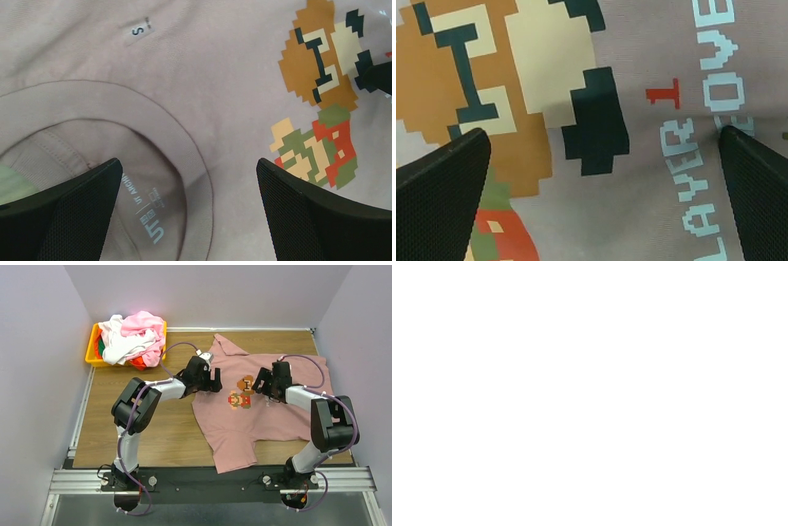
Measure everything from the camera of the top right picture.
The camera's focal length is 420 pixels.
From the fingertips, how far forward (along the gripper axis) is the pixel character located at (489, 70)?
Around 3.2 centimeters forward.
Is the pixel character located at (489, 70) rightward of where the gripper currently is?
no
